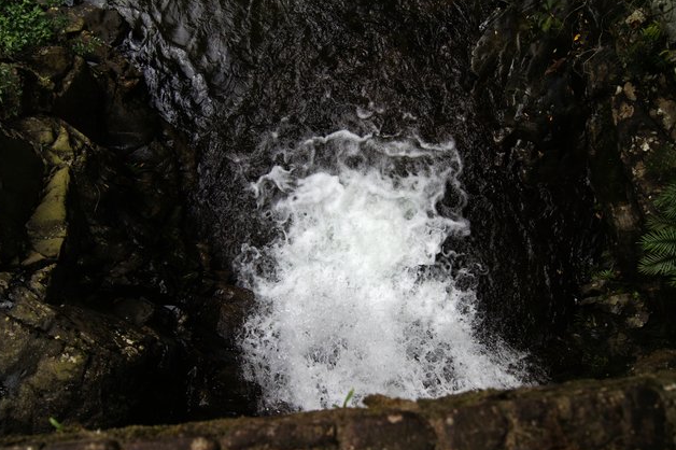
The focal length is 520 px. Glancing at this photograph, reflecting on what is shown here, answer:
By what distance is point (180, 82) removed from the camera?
21.8ft

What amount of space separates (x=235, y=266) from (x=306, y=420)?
12.0 ft

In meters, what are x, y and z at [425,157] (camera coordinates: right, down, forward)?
(1.02, -0.77, 6.05)

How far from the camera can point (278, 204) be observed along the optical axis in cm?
604

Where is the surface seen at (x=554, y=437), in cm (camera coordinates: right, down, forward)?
(99, 97, 232)

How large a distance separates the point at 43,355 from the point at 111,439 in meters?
2.06

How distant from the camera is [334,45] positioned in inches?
257

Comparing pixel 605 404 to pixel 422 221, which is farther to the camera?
pixel 422 221

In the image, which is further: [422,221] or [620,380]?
[422,221]

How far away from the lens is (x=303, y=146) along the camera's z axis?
6.24m

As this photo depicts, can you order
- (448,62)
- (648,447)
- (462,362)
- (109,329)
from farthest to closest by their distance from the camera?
(448,62)
(462,362)
(109,329)
(648,447)

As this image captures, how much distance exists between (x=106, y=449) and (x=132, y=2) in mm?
6285

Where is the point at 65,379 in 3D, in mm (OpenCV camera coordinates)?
(-2095, 1190, 4015)

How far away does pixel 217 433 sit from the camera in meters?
2.39

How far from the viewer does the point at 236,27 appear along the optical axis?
677 centimetres

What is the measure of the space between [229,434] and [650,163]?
4.67m

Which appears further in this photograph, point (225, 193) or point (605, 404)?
point (225, 193)

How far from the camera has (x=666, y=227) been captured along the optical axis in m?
4.71

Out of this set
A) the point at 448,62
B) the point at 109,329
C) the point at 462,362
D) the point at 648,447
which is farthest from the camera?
the point at 448,62

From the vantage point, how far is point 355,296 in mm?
5637

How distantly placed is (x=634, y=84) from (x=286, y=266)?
4.06 metres

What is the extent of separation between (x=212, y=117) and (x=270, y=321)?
8.62 feet

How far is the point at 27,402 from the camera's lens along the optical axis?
3.93 m
